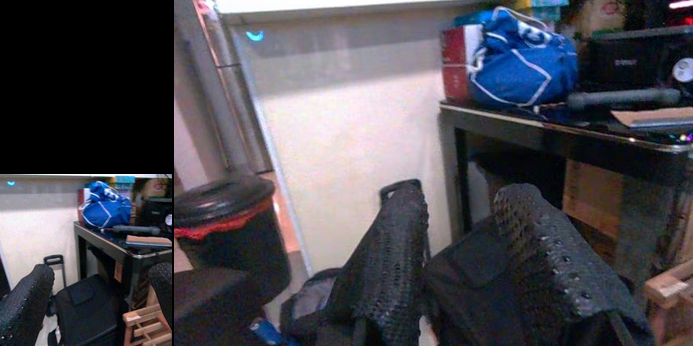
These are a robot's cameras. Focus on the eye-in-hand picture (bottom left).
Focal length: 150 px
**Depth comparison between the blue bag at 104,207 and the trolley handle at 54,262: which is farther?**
The trolley handle

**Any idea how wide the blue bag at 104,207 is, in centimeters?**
26.9cm

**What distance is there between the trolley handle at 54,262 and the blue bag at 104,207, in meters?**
0.510m

